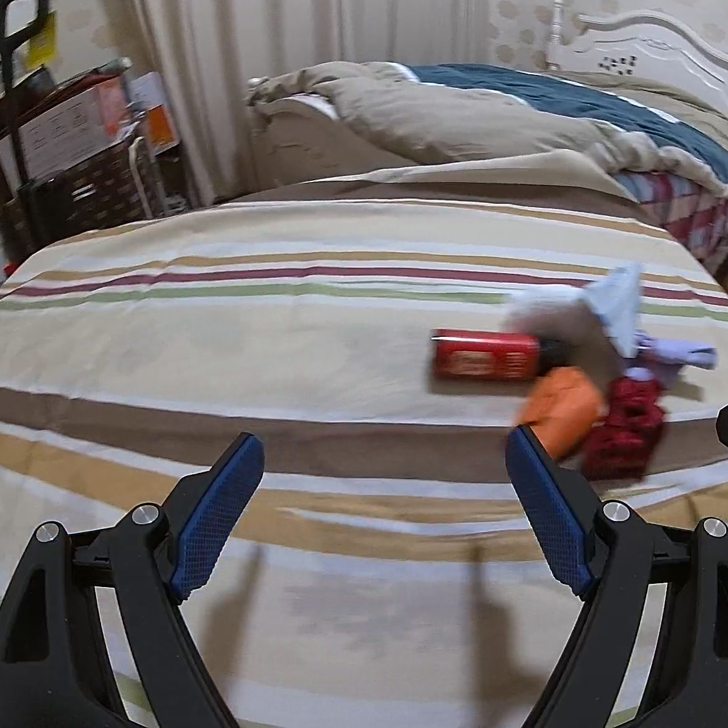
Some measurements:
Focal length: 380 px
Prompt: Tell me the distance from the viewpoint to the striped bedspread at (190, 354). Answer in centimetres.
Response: It's roughly 20.8 cm from the lens.

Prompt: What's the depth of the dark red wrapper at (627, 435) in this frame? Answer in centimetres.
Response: Close to 14.0 cm.

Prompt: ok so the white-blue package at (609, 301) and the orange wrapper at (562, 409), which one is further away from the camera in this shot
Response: The white-blue package is further away.

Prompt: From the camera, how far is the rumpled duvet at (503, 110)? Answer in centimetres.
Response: Roughly 47.0 cm from the viewpoint.

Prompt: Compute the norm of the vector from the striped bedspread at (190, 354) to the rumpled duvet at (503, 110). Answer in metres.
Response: Around 0.519 m, point to point.

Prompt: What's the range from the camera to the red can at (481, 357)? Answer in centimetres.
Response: I'd estimate 17.7 cm.

